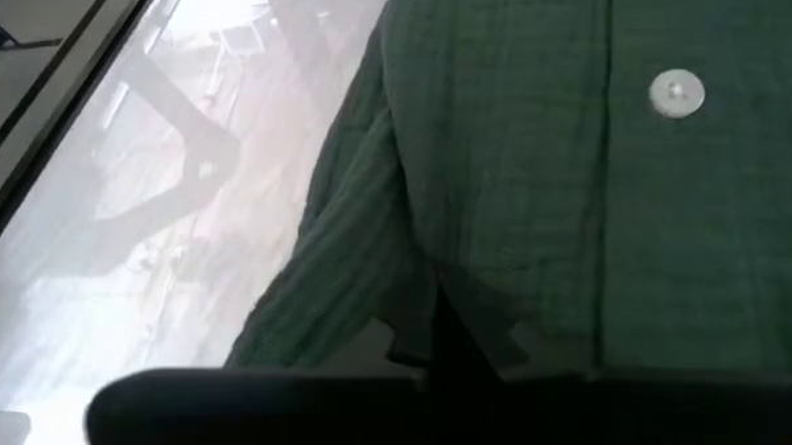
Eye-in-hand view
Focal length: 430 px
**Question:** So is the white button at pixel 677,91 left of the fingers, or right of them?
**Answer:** Right.

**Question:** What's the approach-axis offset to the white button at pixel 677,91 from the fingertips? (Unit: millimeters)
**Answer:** 23 mm.

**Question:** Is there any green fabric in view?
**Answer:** Yes, there is.

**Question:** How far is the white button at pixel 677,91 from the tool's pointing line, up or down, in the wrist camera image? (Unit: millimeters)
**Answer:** Up: 45 mm.

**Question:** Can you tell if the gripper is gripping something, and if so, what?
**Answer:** It's too dark there to tell.

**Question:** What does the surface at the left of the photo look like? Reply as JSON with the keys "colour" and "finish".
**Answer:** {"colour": "whitish", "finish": "glossy and reflective"}

